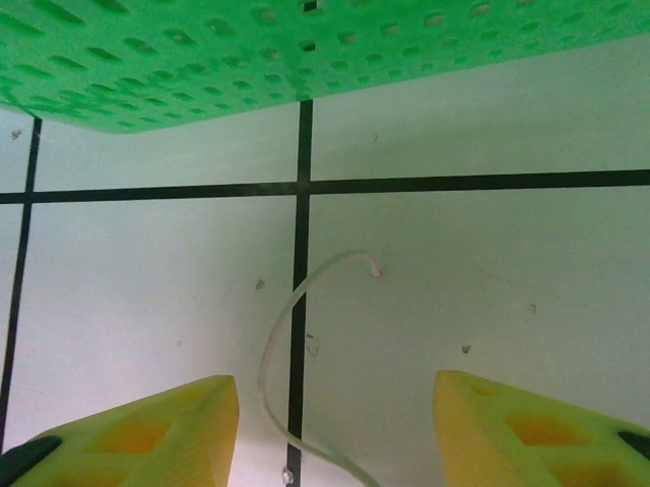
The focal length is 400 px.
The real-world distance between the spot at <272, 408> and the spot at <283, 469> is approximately 16 mm.
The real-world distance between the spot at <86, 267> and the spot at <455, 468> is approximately 121 mm.
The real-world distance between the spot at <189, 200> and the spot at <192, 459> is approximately 78 mm.
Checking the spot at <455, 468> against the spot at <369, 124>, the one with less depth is the spot at <455, 468>.
